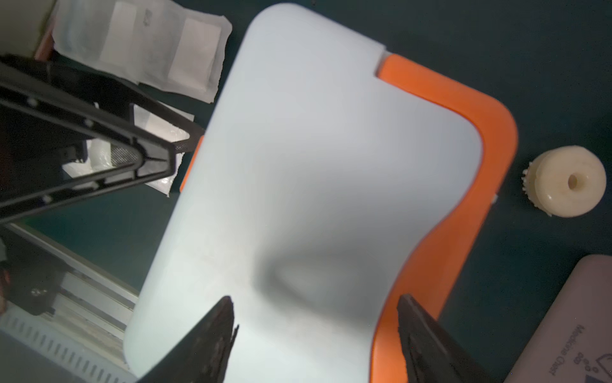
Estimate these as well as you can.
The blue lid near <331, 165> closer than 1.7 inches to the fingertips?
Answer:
no
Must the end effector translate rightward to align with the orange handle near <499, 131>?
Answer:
yes
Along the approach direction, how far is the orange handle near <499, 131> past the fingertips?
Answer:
around 4.3 centimetres
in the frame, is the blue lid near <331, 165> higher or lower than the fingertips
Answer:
higher
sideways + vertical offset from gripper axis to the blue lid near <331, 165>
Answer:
1.0 centimetres right and 4.8 centimetres up
